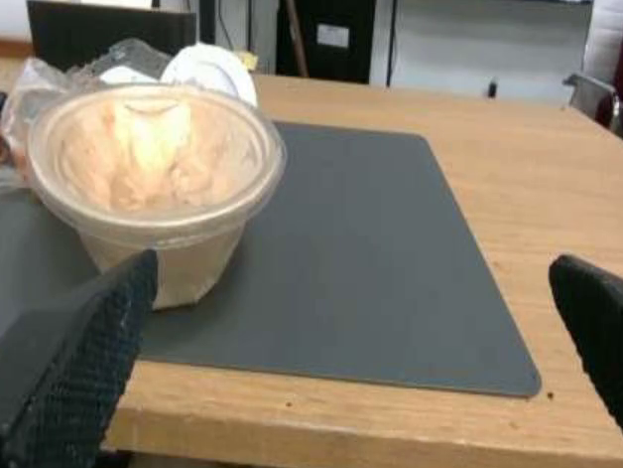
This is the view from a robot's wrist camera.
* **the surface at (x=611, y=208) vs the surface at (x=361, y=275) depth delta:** 13 centimeters
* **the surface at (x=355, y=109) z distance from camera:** 70 centimeters
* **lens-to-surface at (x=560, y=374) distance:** 26 centimeters
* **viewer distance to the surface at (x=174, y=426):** 23 centimeters
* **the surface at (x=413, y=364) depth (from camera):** 26 centimeters
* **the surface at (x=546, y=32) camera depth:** 271 centimeters
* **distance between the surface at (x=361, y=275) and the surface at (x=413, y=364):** 8 centimeters
